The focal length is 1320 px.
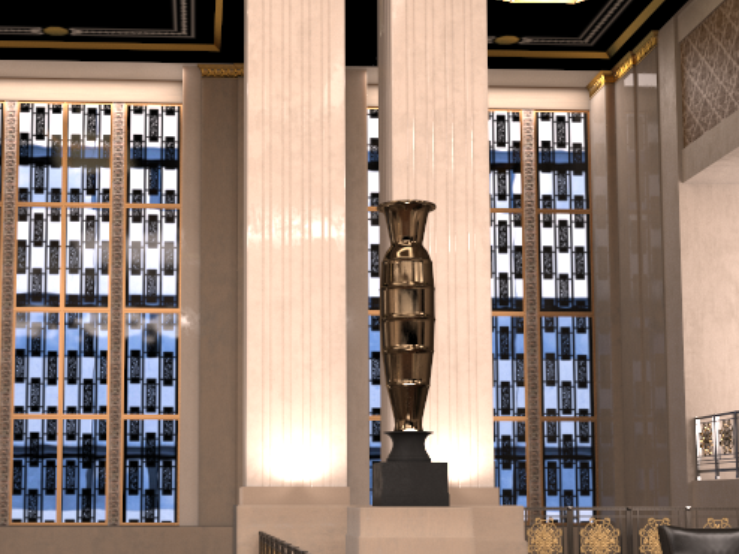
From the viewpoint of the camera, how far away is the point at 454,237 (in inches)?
373

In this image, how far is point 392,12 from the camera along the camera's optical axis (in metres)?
9.70

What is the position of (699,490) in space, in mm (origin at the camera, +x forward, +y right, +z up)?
(14108, 3468, -2260)

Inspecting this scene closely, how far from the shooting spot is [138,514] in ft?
52.4

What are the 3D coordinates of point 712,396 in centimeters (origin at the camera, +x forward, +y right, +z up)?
(1451, 369, -130)

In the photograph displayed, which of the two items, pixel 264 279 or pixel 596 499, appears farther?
pixel 596 499

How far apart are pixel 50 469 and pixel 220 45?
5.57 meters

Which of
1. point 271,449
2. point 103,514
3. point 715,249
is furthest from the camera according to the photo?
point 103,514

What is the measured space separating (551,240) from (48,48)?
6.76 meters

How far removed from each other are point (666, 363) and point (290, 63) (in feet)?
23.6

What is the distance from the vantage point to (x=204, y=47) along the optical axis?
16.2m

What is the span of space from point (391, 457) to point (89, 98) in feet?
33.5

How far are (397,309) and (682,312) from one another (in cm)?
745

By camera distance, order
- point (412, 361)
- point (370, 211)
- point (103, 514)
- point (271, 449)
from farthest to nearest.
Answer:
point (370, 211)
point (103, 514)
point (271, 449)
point (412, 361)

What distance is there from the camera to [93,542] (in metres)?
14.9

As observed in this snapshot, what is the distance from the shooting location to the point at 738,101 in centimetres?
1351

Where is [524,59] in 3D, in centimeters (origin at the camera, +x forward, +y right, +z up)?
(1673, 189, 267)

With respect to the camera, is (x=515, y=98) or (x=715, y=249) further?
(x=515, y=98)

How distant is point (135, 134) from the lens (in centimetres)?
1680

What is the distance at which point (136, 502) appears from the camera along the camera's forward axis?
52.6ft

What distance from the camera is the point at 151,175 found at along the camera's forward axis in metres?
16.7

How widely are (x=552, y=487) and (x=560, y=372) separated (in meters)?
1.47
